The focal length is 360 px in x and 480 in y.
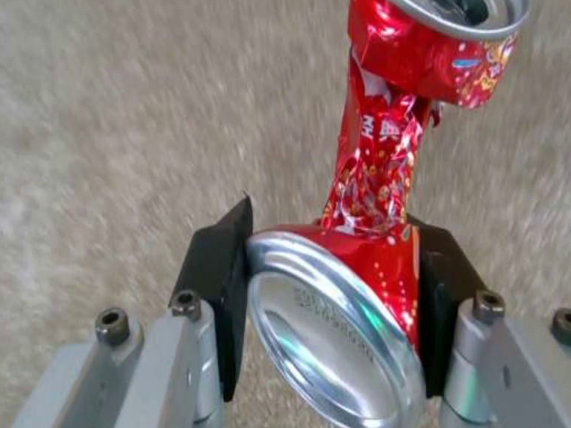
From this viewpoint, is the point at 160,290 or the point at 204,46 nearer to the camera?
the point at 160,290

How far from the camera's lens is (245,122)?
28.3 centimetres

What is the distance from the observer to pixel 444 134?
0.261 metres

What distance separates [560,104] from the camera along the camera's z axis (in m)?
0.258

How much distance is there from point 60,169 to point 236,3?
0.601ft

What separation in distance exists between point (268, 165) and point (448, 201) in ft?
0.415

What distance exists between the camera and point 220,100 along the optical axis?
0.293m

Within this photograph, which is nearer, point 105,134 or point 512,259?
point 512,259

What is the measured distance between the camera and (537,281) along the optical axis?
0.724 ft

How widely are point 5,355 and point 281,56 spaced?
10.27 inches

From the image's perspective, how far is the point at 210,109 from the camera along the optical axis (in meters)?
0.291

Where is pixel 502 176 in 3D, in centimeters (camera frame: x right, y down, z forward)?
(14.8, -1.9, 24.5)

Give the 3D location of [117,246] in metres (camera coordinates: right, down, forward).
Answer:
(-0.122, 0.018, 0.261)

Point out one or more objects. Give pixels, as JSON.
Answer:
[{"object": "crushed red aluminium can", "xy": [387, 185]}]

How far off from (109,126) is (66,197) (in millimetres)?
54

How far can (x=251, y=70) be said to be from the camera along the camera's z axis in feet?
0.983

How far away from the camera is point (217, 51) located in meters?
0.311
